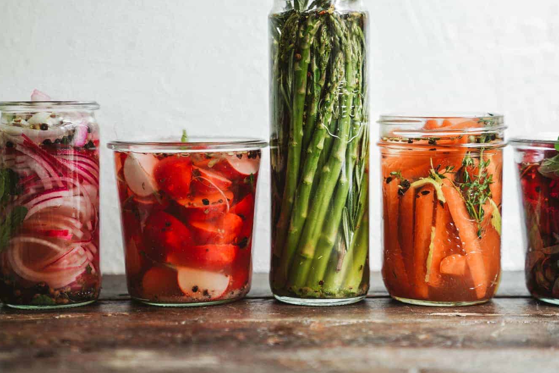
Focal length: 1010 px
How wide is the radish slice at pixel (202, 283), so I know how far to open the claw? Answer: 0.7 in
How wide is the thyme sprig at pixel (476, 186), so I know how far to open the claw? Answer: 0.8 in
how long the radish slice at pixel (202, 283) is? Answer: 1.3 in
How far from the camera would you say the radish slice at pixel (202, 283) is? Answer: 26.0 in
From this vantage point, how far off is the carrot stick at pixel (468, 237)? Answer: 25.8 in
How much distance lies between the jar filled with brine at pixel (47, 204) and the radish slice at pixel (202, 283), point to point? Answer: 4.4 in
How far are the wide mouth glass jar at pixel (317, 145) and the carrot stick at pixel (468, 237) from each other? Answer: 4.5 in
